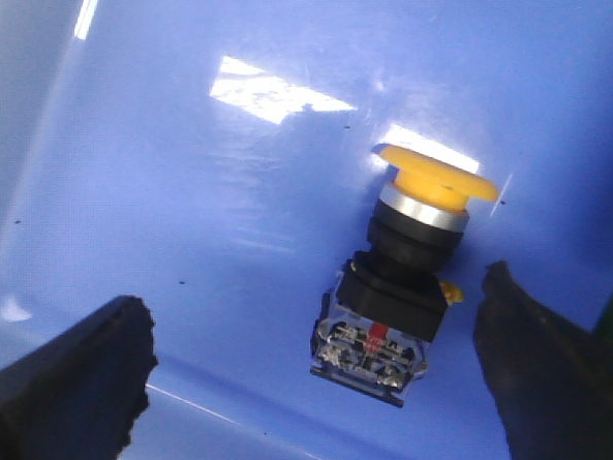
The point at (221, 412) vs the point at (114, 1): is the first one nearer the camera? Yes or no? No.
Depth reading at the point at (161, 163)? 18.7 cm.
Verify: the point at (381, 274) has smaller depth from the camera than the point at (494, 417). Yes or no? Yes.
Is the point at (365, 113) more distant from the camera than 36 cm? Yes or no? No.
